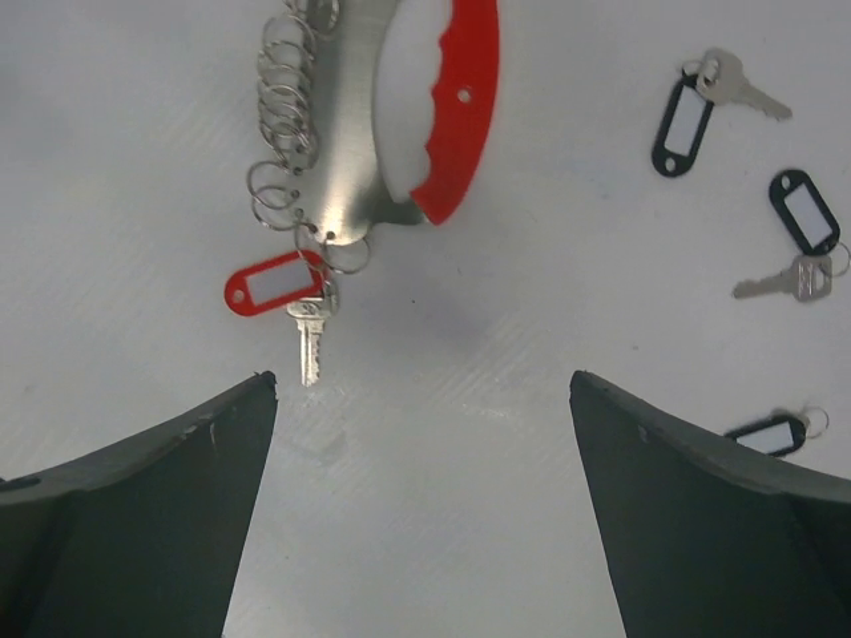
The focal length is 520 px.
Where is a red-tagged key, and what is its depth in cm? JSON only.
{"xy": [263, 286], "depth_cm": 24.3}
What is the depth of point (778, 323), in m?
0.267
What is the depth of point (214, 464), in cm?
10.7
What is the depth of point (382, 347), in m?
0.253
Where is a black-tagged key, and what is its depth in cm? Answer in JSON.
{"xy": [807, 218], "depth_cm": 25.7}
